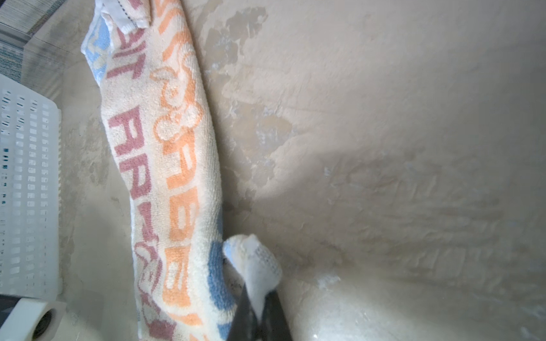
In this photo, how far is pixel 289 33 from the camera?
149mm

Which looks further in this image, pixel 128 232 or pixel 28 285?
pixel 28 285

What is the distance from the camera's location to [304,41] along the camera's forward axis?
14.4cm

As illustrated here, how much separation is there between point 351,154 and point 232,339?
0.100m

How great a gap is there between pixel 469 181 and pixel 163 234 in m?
0.195

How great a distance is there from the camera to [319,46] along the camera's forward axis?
13.9 centimetres

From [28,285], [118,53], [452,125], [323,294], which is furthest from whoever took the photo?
[28,285]

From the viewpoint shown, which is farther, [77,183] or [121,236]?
[77,183]

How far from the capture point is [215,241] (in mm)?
142

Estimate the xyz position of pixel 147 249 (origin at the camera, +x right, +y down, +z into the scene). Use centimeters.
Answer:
(-10.9, 6.4, 18.2)

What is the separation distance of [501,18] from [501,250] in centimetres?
9.4

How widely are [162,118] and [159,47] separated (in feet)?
0.224

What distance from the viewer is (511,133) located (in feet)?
0.322

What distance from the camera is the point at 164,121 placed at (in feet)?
0.580

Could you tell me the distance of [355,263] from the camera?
0.121m

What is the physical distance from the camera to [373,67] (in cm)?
12.4

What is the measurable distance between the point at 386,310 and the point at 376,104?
0.099 meters

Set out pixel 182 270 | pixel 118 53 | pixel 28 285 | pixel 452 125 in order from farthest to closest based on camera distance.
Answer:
pixel 28 285, pixel 118 53, pixel 182 270, pixel 452 125

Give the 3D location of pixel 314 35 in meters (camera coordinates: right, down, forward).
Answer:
(0.026, -0.081, 0.141)

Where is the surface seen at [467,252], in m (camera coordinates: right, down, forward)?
(0.085, 0.034, 0.101)

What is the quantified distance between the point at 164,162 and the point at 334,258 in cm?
14.4

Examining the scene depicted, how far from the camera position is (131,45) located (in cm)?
20.9

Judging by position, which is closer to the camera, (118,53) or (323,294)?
(323,294)
